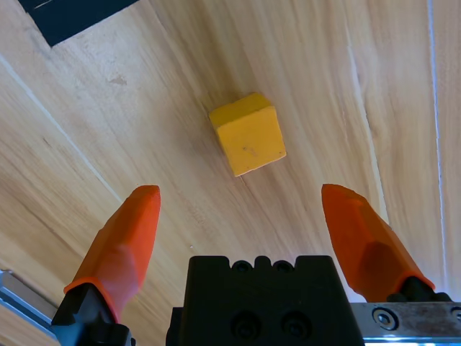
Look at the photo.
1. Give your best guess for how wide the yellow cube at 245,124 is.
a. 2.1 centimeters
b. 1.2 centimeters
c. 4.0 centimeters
c. 4.0 centimeters
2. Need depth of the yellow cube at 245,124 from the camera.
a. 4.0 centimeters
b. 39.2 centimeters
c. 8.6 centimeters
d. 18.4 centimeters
d. 18.4 centimeters
